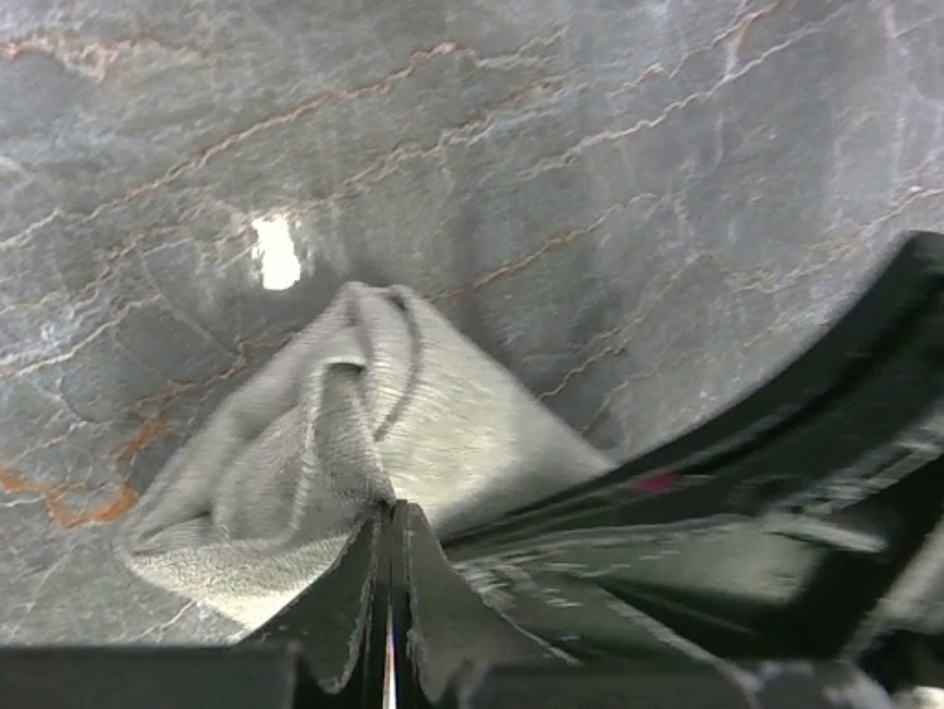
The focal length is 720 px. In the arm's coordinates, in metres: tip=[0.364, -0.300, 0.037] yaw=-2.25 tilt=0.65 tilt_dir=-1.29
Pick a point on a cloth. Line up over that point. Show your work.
Cloth: at (379, 406)
Spot straight below the gripper: (350, 476)
Error right in the picture: about -0.002 m
Error up in the picture: about 0.024 m
Picture right, in the arm's axes = (cos(yaw), sin(yaw)) = (cos(-2.25), sin(-2.25)) = (-0.628, -0.778)
Picture up, in the arm's axes = (-sin(yaw), cos(yaw)) = (0.778, -0.628)
Move = error right * picture right + error up * picture up = -0.002 * (-0.628, -0.778) + 0.024 * (0.778, -0.628) = (0.020, -0.014) m
Goal = tip + move = (0.364, -0.300) + (0.020, -0.014) = (0.384, -0.314) m
Length of the move = sqrt(0.020^2 + (-0.014)^2) = 0.024 m
Lined up already (within 0.02 m)? 0.024 >= 0.02, so no
